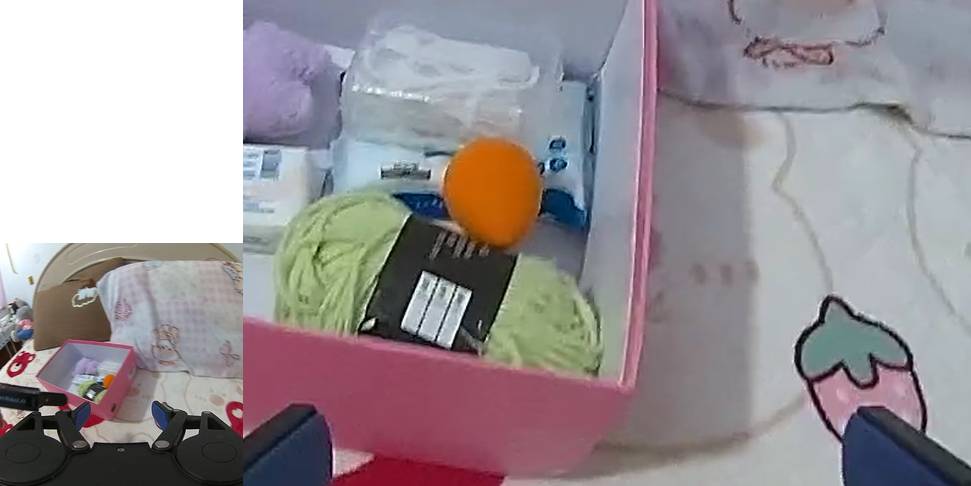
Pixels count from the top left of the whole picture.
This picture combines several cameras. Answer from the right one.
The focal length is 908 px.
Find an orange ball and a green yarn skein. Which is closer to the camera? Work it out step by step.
Orange ball: pixel (492, 185), depth: about 31.8 cm
Green yarn skein: pixel (325, 271), depth: about 27.5 cm
Comparison: 27.5 < 31.8
Answer: green yarn skein
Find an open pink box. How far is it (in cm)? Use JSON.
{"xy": [447, 396], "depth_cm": 25.0}
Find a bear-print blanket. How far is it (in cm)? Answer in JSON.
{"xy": [751, 247], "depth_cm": 39.1}
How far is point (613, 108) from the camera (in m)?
0.36
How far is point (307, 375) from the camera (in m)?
0.24
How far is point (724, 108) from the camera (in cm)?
42.9
